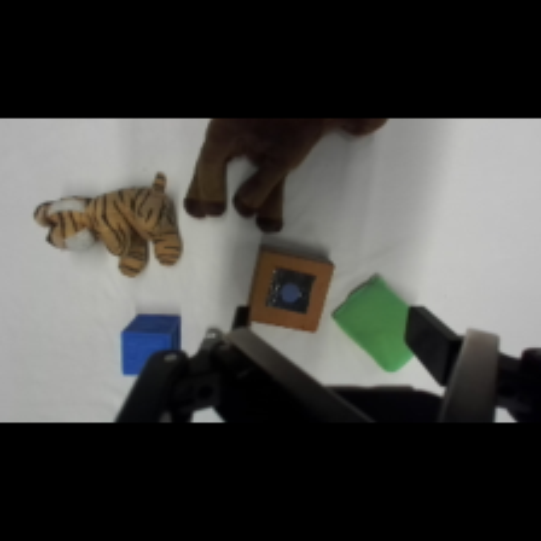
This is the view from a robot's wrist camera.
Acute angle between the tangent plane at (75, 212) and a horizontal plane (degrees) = 27
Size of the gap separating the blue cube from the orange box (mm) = 89
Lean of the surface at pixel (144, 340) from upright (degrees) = 88
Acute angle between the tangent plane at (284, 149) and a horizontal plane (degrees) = 25
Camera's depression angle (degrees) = 77
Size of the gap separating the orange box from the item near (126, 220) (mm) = 87
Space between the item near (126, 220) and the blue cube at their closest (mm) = 56
